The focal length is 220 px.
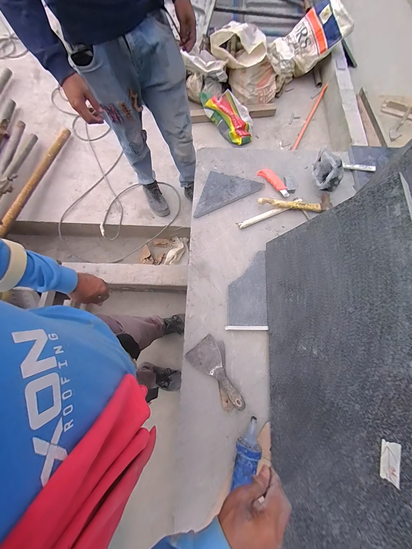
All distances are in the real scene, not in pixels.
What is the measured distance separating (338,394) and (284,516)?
0.22 meters

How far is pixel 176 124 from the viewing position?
94.7 cm

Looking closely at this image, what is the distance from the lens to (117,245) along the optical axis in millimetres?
1609

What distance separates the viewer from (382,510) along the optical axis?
0.34 metres

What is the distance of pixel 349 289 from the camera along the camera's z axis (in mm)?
442

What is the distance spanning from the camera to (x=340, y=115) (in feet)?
5.61

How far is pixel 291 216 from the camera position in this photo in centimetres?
79.9

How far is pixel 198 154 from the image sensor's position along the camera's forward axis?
2.893 ft

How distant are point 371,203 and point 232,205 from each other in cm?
44.7

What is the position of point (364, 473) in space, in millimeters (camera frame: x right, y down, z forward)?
(270, 339, 366)

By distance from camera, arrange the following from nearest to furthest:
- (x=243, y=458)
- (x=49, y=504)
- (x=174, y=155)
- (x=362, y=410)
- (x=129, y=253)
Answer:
1. (x=49, y=504)
2. (x=362, y=410)
3. (x=243, y=458)
4. (x=174, y=155)
5. (x=129, y=253)

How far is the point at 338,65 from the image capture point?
5.997ft

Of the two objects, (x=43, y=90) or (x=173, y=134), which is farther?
(x=43, y=90)

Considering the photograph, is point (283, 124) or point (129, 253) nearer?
point (129, 253)

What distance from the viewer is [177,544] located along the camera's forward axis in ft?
1.07

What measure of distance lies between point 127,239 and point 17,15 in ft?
3.69

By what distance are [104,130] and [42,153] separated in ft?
1.64

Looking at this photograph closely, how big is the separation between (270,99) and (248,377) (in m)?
2.19

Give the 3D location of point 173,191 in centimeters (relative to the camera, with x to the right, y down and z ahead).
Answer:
(-22.8, -59.3, 153.5)

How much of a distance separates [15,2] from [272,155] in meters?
0.83

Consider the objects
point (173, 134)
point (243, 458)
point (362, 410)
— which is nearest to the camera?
point (362, 410)

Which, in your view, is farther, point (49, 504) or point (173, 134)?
point (173, 134)

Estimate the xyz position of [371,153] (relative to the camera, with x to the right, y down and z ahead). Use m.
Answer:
(0.683, -0.497, 0.887)
